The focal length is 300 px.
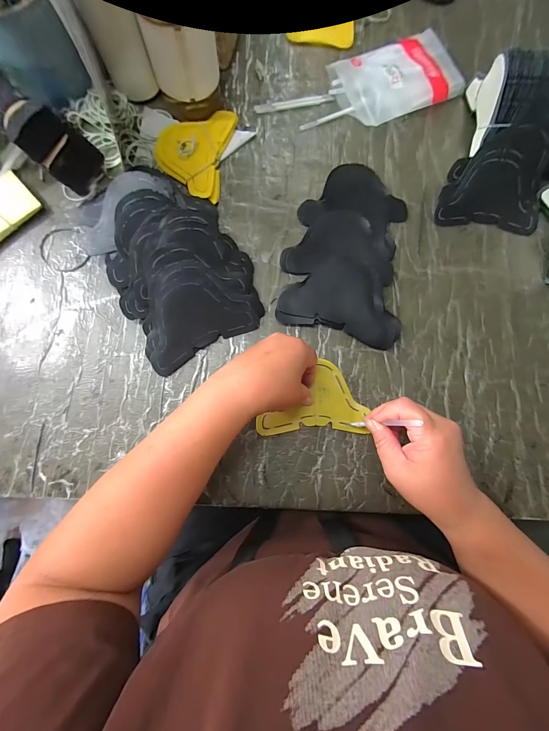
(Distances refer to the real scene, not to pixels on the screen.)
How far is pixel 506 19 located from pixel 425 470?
2.184 feet

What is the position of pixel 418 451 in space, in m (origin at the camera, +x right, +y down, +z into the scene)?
(0.124, 0.074, 0.257)

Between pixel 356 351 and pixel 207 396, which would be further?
pixel 356 351

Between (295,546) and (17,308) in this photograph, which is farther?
(17,308)

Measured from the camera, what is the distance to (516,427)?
359 mm

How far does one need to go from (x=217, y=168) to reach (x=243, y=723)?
511 millimetres

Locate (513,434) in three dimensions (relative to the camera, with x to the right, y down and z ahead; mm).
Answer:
(286, 82, 358)

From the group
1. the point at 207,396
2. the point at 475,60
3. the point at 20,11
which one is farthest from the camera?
the point at 475,60

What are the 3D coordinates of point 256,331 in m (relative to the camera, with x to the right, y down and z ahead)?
(-0.022, -0.042, 0.372)

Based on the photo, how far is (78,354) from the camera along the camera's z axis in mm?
359

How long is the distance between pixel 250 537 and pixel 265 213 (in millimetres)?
405

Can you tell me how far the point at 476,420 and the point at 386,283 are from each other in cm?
19.9

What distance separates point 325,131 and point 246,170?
0.127m

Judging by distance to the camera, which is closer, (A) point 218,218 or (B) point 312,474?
(B) point 312,474

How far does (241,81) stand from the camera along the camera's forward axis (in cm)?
42.5

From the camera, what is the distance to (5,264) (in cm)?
37.3

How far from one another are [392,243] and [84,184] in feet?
1.311

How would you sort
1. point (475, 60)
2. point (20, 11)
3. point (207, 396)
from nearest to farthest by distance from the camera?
point (207, 396)
point (20, 11)
point (475, 60)

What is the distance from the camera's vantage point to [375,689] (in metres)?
0.169

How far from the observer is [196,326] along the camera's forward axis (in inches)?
14.01

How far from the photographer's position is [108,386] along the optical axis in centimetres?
35.2

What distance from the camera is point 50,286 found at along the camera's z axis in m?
0.367

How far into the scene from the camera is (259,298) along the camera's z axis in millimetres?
377
